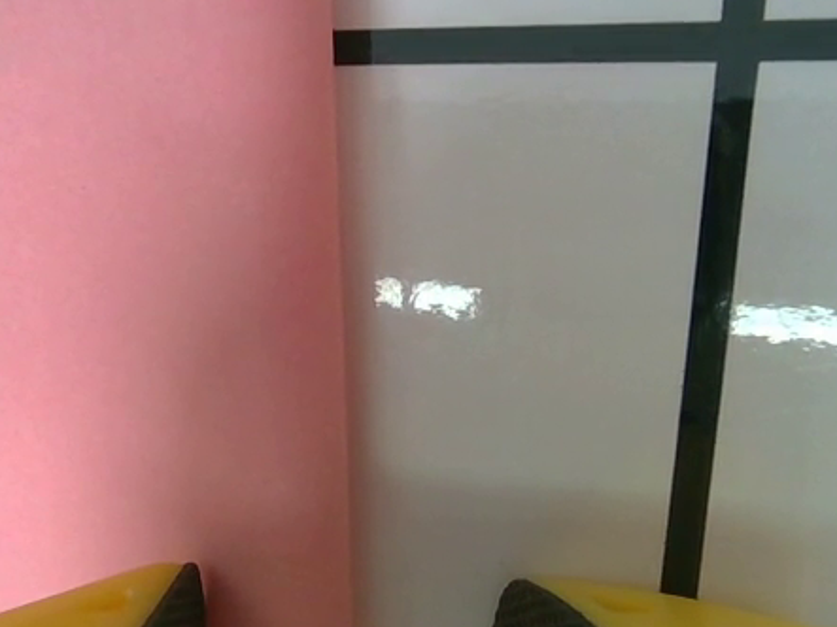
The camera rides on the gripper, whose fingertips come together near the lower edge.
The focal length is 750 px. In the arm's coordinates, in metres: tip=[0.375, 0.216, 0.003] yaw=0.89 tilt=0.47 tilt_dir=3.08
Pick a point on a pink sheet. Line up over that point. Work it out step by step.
Pink sheet: at (55, 70)
Going straight down, the gripper lands at: (367, 598)
Error right in the picture ≈ -0.035 m
Error up in the picture ≈ 0.066 m
Picture right, in the arm's axes = (cos(yaw), sin(yaw)) = (cos(0.89), sin(0.89)) = (0.629, 0.777)
Picture up, in the arm's axes = (-sin(yaw), cos(yaw)) = (-0.777, 0.629)
Move = error right × picture right + error up × picture up = -0.035 × (0.629, 0.777) + 0.066 × (-0.777, 0.629) = (-0.073, 0.014) m
New position = tip + move = (0.375, 0.216) + (-0.073, 0.014) = (0.302, 0.230) m
Length of the move = √((-0.073)² + 0.014²) = 0.074 m
Lined up already (within 0.02 m)? 0.074 ≥ 0.02, so no
